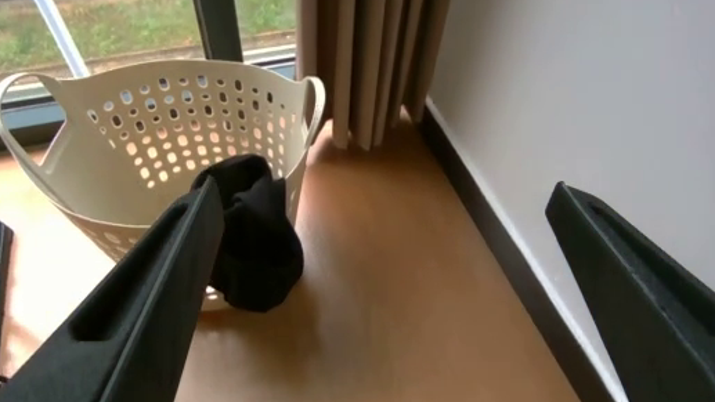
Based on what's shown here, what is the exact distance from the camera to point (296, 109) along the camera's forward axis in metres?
0.75

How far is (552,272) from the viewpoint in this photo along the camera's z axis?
2.692ft

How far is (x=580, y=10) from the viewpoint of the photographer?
63.5 cm

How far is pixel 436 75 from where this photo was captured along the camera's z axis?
1.10m

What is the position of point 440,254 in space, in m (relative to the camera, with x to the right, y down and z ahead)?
(0.177, 0.115, 0.954)

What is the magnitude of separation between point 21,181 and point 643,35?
1227mm

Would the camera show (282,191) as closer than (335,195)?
Yes

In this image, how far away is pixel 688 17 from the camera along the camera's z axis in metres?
0.50

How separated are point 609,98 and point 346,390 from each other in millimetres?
616

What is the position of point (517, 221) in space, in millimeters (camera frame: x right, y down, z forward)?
(320, 42, 896)

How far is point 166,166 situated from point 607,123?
0.77 m

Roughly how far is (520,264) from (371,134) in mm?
460

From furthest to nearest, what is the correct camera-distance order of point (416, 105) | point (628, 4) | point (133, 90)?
point (416, 105) → point (133, 90) → point (628, 4)

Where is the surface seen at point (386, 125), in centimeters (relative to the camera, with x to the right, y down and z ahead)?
(7.4, -19.1, 114.6)

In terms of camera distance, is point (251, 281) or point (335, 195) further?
point (335, 195)

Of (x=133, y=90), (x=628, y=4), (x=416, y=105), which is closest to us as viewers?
(x=628, y=4)

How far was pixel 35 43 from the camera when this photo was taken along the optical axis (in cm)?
103.0

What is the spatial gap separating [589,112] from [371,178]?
53.5 cm

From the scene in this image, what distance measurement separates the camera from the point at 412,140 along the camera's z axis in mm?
1195

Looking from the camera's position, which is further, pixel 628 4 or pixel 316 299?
pixel 316 299

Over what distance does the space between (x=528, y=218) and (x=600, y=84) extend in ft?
0.99

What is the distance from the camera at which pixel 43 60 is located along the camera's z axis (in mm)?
1063

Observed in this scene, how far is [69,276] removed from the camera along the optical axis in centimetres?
87.3
